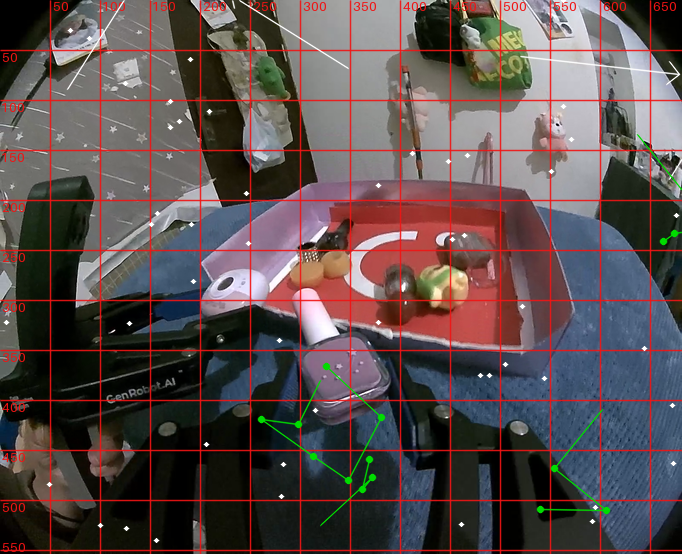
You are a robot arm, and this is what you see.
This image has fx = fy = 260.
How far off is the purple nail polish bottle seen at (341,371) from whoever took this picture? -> approx. 108mm
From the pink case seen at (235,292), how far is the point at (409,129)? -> approx. 1317mm
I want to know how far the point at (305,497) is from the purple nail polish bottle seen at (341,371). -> approx. 100mm
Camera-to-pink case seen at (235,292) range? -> approx. 159mm
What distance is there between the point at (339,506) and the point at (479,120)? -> approx. 1501mm
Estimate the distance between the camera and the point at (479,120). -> approx. 970mm
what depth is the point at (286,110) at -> approx. 1130mm
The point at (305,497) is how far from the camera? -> approx. 128mm
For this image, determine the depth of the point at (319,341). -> approx. 121mm
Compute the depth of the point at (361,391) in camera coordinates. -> approx. 100mm
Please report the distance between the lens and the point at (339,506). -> approx. 121mm
